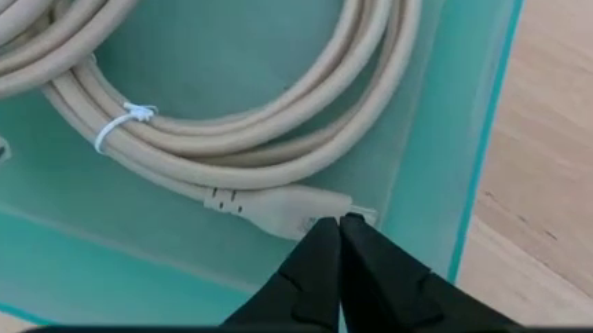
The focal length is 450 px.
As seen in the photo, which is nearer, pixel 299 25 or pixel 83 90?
pixel 83 90

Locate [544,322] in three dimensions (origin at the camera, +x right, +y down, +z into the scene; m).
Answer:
(0.083, 0.052, 0.149)

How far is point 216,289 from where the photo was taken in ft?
0.510

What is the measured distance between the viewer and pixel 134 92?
162 mm

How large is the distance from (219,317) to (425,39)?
4.83 inches

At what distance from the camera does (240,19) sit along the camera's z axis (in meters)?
0.161

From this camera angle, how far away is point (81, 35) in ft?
0.431

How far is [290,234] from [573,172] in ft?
0.327

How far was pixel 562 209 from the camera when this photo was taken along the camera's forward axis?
15.2 cm

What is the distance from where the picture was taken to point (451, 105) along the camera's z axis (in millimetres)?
157

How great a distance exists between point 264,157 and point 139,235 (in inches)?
2.18

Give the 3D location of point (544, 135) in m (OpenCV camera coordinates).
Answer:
(0.086, -0.011, 0.154)

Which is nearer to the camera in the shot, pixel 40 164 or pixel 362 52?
pixel 362 52

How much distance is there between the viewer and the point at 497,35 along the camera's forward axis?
158 millimetres

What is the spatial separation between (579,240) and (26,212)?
0.642 ft

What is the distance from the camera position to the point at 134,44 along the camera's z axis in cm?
16.3

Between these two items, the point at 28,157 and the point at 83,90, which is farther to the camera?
the point at 28,157
